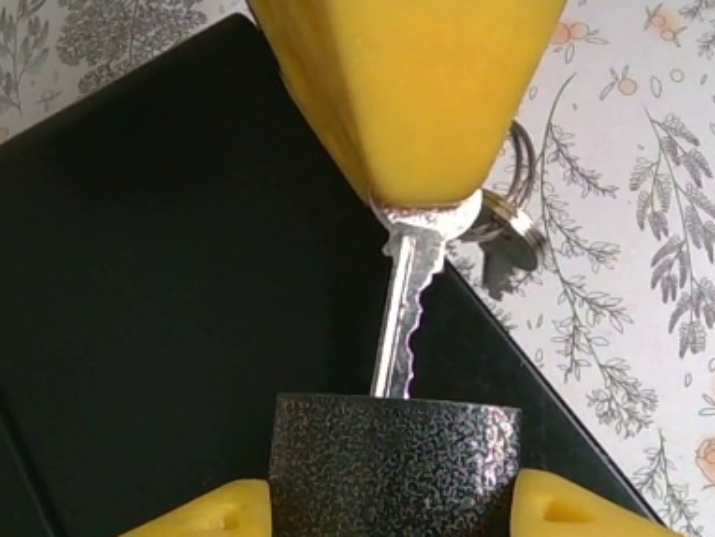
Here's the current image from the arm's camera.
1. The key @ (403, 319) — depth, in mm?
The camera is 102 mm from the key @ (403, 319).
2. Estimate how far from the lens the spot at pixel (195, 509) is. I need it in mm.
That's 83 mm.
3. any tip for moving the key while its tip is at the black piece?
Keep it straight, don't bend it.
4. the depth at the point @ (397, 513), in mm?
86 mm, roughly.
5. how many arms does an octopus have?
An octopus has eight arms.
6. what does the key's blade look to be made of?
It looks like silvery metal.
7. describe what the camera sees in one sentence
A yellow gripper part is lined up with a metal key whose tip meets a speckled black object, over a flat black surface and a cloth with a printed plant pattern.
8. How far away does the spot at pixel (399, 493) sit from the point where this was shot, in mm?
Close to 87 mm.
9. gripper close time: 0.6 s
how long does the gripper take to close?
0.6 s
